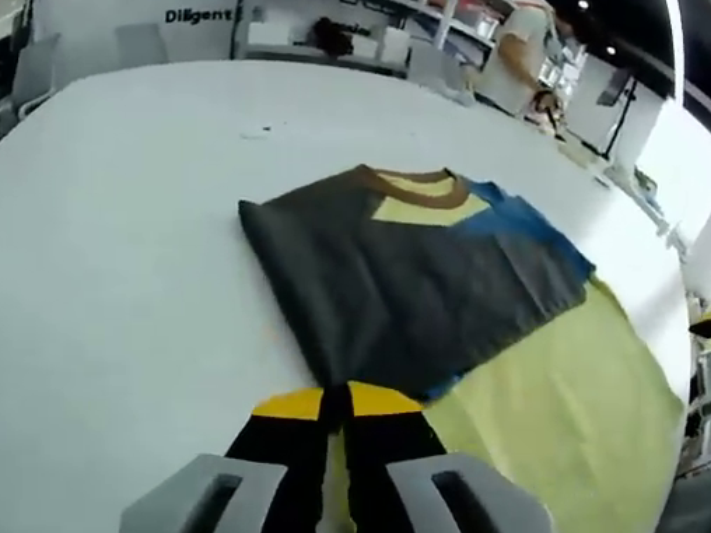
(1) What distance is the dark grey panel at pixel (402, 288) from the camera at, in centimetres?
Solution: 17.9 cm
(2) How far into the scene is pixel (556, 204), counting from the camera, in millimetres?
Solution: 410 mm
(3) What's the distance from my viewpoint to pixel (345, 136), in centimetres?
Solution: 34.6 cm
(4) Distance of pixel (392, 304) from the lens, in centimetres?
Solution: 16.7 cm
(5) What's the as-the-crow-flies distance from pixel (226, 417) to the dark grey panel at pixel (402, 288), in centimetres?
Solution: 12.1 cm
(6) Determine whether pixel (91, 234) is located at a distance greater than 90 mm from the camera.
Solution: Yes
